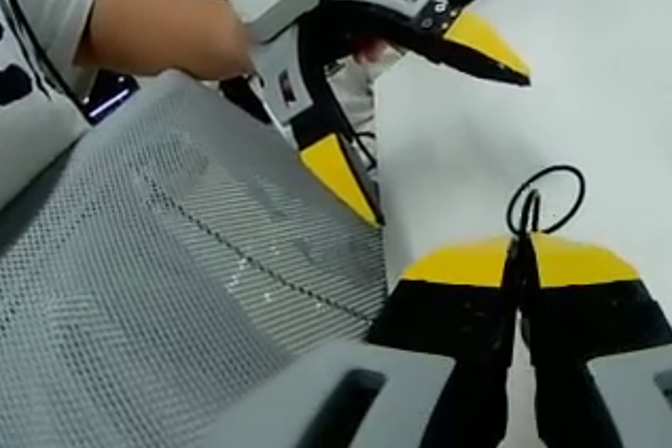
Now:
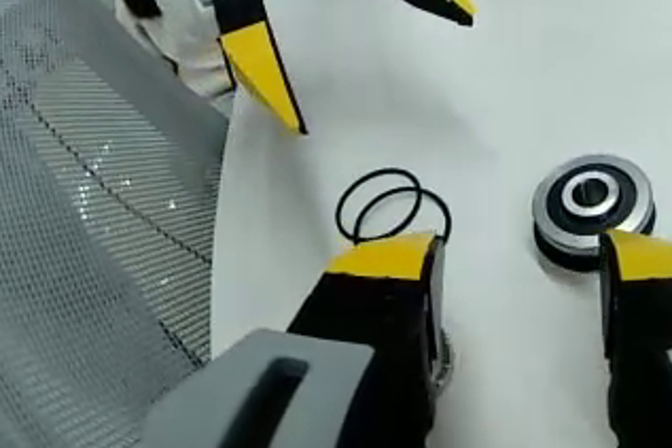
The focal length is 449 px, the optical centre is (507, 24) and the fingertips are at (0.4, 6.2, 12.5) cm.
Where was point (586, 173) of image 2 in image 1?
out of view
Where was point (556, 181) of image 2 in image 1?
out of view
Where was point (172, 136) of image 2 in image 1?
[321, 216]
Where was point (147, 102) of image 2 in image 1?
[290, 189]
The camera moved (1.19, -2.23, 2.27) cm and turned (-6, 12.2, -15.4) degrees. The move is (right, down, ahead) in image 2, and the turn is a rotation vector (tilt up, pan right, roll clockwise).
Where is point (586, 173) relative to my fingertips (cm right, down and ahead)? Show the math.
In image 1: out of view, so can't triangulate
Estimated depth ≈ 15.2 cm
Right of the camera ≈ 2.8 cm
Down from the camera ≈ 5.3 cm
Offset = (right, down, depth) - fingertips = (2.8, 5.3, 15.2) - (0.4, 6.2, 12.5) = (2.4, -0.9, 2.7) cm
Is that point where the fingertips would close? no
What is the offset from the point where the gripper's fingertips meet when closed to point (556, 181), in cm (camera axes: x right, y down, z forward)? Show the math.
In image 1: out of view, so can't triangulate
Estimated depth ≈ 15.4 cm
Right of the camera ≈ 1.7 cm
Down from the camera ≈ 5.7 cm
Offset = (right, down, depth) - fingertips = (1.7, 5.7, 15.4) - (0.4, 6.2, 12.5) = (1.3, -0.5, 2.9) cm
Is that point where the fingertips would close? no
